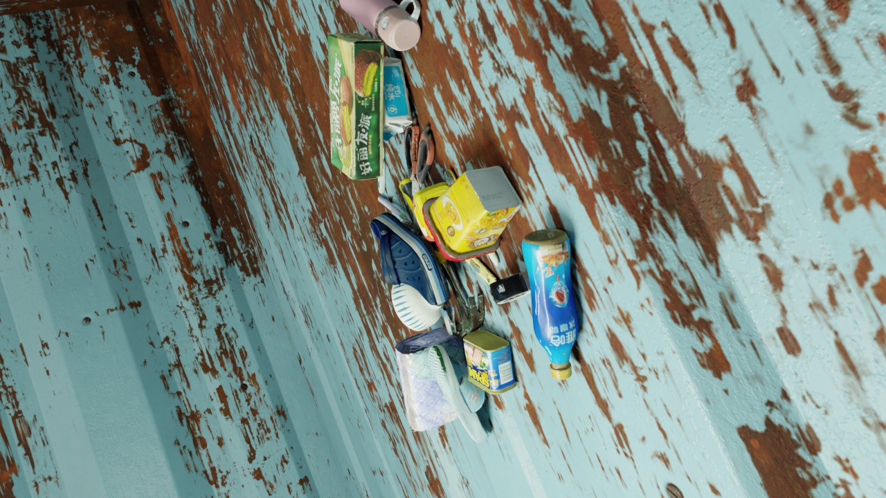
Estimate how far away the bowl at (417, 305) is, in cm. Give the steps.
Edge pixels: (391, 288), (437, 321)
True size: about 11.0 cm
Size in the image = sqrt((437 - 391)^2 + (321 - 288)^2) = 57 px
Focal length: about 640 px
Depth = focal length * true size / size in the image = 640 * 11.0 / 57 = 123.5 cm
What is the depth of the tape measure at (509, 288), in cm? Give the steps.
Edge pixels: (491, 294), (528, 282)
True size: about 6.0 cm
Size in the image = sqrt((528 - 491)^2 + (294 - 282)^2) = 39 px
Depth = focal length * true size / size in the image = 640 * 6.0 / 39 = 98.5 cm
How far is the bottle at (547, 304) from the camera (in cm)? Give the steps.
Edge pixels: (544, 229), (561, 380)
True size: about 21.5 cm
Size in the image = sqrt((561 - 544)^2 + (380 - 229)^2) = 152 px
Depth = focal length * true size / size in the image = 640 * 21.5 / 152 = 90.5 cm
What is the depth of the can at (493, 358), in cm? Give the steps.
Edge pixels: (489, 331), (489, 393)
True size: about 11.0 cm
Size in the image = 393 - 331 = 62 px
Depth = focal length * true size / size in the image = 640 * 11.0 / 62 = 113.5 cm
